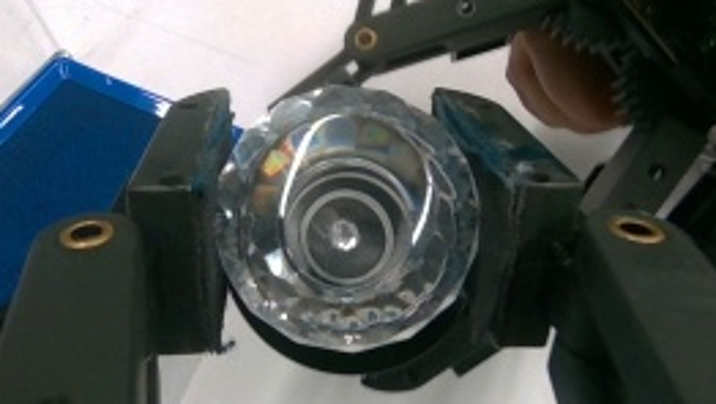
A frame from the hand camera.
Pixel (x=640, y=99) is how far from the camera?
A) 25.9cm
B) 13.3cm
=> B
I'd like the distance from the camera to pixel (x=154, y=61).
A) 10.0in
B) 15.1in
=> A
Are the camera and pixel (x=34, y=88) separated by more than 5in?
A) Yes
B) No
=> A
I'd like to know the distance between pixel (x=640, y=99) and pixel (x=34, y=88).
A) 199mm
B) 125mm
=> A
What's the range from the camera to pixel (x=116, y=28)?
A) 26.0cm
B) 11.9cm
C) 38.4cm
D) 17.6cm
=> A
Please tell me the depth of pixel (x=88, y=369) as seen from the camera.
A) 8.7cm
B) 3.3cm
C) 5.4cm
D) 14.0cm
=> C
